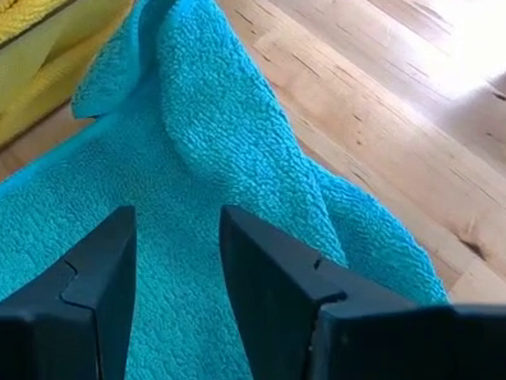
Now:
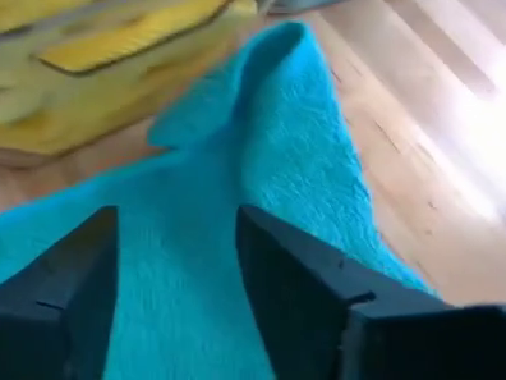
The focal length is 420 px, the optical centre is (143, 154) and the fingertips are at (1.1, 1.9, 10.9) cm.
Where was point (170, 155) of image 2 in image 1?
[98, 123]
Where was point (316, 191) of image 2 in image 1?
[236, 124]
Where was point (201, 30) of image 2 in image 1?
out of view
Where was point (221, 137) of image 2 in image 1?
[139, 94]
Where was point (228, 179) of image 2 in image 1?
[156, 134]
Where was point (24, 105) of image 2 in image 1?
out of view
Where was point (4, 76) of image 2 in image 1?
out of view
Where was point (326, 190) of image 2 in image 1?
[245, 121]
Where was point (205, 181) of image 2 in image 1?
[135, 140]
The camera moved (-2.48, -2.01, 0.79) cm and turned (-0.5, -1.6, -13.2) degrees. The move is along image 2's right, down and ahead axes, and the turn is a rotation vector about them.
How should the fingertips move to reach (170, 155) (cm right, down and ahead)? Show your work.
Same point in image 1: (98, 123)
Lens distortion: small
Without the rotation = (98, 123) rotated by (0.5, 1.6, 13.2) degrees = (118, 111)
Disparity in x = 118 - 170 = -52 px
Pixels from centre = 118 - 143 = -25 px
Depth = (focal length * move right - pixels from centre * move ahead) / disparity = (420 * (-2.48) - (-25) * 0.79) / (-52) = (-1041.6 - (-19.75)) / (-52) = -1021.85 / (-52) = 19.7 cm
Right of the camera = (x - centre x) * depth / focal length = (170 - 143) * 19.7 / 420 = 1.3 cm
Down from the camera = (y - centre y) * depth / focal length = (155 - 154) * 19.7 / 420 = 0.0 cm
Offset = (right, down, depth) - fingertips = (1.3, 0.0, 19.7) - (1.1, 1.9, 10.9) = (0.2, -1.9, 8.8) cm
Between the fingers? no
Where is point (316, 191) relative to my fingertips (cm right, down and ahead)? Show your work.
Same point in image 1: (236, 124)
Lens distortion: small
Without the rotation = (236, 124) rotated by (0.5, 1.6, 13.2) degrees = (253, 144)
Disparity in x = 253 - 316 = -63 px
Pixels from centre = 253 - 143 = 110 px
Depth = (focal length * move right - pixels from centre * move ahead) / disparity = (420 * (-2.48) - 110 * 0.79) / (-63) = (-1041.6 - 86.9) / (-63) = -1128.5 / (-63) = 17.9 cm
Right of the camera = (x - centre x) * depth / focal length = (316 - 143) * 17.9 / 420 = 7.4 cm
Down from the camera = (y - centre y) * depth / focal length = (191 - 154) * 17.9 / 420 = 1.6 cm
Offset = (right, down, depth) - fingertips = (7.4, 1.6, 17.9) - (1.1, 1.9, 10.9) = (6.3, -0.3, 7.0) cm
Between the fingers? no
